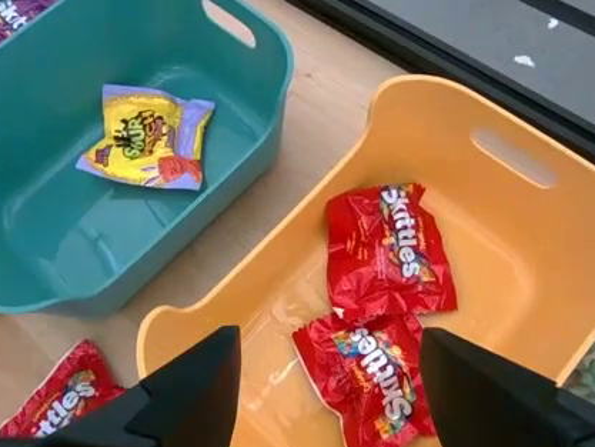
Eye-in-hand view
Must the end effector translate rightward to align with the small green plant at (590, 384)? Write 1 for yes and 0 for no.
1
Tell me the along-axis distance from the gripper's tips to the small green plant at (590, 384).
0.103 m
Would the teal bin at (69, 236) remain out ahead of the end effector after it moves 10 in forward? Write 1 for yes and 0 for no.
0
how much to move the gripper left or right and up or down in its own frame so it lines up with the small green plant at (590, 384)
0.146 m to the right, 0.087 m down
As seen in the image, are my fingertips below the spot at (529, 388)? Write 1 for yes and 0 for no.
0
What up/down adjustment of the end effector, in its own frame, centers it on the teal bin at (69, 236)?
0.034 m down
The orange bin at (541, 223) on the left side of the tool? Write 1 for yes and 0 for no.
0
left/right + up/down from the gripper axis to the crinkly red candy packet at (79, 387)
0.122 m to the left, 0.095 m down
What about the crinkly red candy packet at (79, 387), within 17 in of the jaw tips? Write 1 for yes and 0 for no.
1
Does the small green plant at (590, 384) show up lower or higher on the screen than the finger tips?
Lower
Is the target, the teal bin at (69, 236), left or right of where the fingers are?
Left
